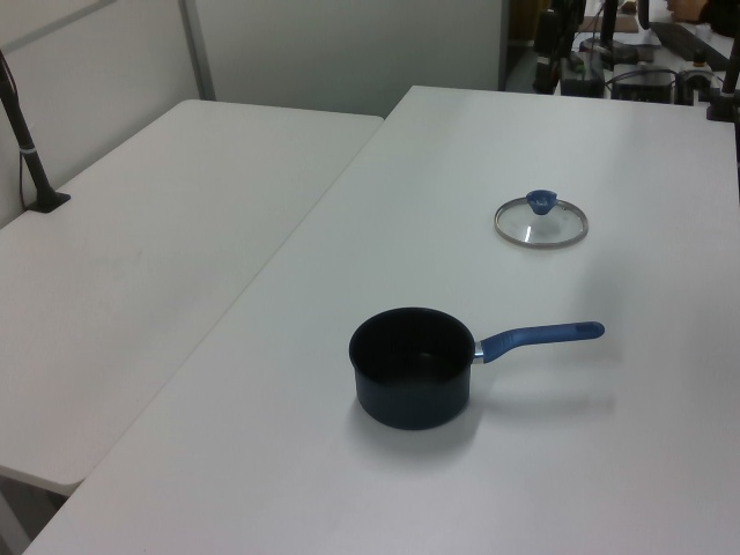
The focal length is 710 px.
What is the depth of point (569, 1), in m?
1.00
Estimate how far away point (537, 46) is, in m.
1.00
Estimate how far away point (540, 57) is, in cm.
101.9
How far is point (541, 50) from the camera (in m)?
0.99
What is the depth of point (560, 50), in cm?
110.2
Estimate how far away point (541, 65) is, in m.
1.03
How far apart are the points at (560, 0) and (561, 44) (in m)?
0.12
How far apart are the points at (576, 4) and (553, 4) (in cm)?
6.6
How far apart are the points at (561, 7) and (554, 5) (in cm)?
1.0
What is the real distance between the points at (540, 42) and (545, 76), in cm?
5.0
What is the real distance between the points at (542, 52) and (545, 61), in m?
0.03
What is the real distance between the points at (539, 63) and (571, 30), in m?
0.10
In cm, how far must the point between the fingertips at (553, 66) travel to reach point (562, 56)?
4.3
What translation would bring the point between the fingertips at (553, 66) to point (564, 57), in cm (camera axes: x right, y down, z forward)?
2.5, -2.2, 2.7
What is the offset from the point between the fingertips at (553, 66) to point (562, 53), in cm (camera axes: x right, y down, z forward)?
2.1, -2.8, 2.6
